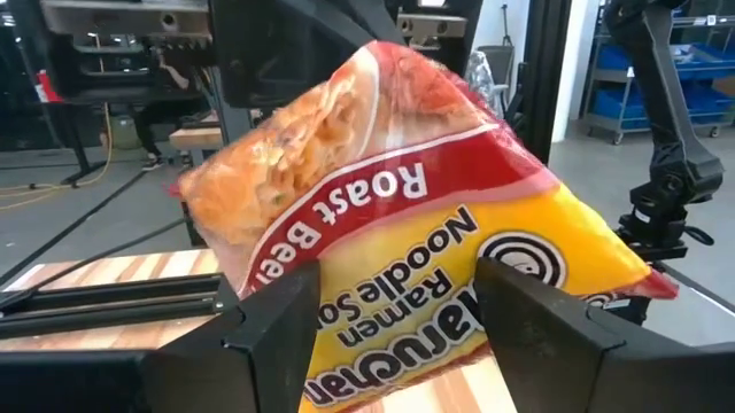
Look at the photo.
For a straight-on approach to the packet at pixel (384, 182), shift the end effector 6 millimetres left and 28 millimetres up.
